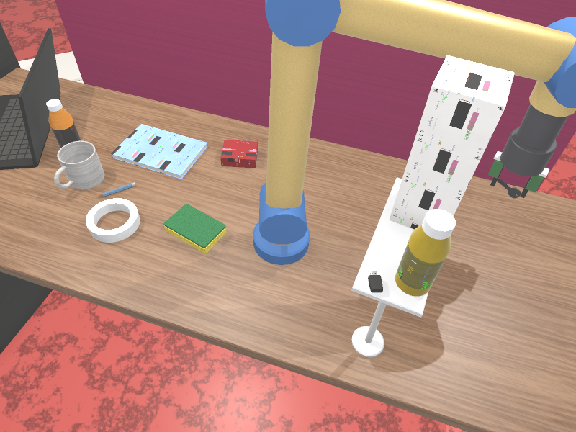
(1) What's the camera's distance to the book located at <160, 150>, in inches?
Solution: 43.4
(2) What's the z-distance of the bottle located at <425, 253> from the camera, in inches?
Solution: 17.8
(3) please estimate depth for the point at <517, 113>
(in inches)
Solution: 48.1
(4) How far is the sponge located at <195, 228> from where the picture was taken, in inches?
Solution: 36.4
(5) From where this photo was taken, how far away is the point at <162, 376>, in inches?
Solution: 62.0
